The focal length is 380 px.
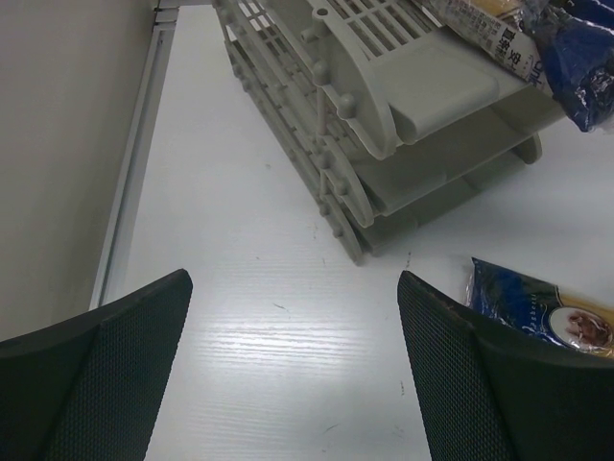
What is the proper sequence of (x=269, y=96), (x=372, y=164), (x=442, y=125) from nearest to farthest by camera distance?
(x=442, y=125) < (x=372, y=164) < (x=269, y=96)

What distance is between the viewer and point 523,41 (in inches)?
7.93

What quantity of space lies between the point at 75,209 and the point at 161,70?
0.784 ft

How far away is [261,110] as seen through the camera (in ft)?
1.567

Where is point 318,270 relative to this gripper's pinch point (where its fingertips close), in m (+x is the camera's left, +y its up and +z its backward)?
(-0.018, -0.023, -0.260)

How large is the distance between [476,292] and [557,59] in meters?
0.234

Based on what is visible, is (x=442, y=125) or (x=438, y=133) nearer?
(x=442, y=125)

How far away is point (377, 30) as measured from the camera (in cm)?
25.2

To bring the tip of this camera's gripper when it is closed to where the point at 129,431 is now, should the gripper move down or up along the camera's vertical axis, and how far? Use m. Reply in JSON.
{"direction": "down", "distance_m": 0.036}

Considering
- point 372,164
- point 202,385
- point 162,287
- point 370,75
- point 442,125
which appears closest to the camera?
point 162,287

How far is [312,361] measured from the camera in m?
0.377

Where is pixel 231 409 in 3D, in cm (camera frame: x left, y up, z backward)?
(7.3, -17.1, -36.5)

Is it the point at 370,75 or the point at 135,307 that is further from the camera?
the point at 370,75

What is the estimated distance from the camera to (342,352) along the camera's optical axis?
0.378 metres

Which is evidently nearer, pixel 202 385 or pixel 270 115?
pixel 202 385

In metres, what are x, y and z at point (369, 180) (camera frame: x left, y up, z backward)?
(-0.052, 0.045, -0.312)

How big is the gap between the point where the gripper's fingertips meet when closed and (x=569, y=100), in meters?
0.168

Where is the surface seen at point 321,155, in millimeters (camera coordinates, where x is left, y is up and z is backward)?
(-13, 66, -318)

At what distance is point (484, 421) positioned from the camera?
0.075 metres

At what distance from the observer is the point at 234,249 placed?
0.423 m

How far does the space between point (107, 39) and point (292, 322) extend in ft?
1.390

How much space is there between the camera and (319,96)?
25.0 cm

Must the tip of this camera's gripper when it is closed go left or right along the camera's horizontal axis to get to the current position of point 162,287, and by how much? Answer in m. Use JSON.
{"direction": "left", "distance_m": 0.041}

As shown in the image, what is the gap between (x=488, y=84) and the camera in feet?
0.688

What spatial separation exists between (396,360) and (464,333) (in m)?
0.310

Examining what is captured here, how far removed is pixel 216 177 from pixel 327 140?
0.212 metres
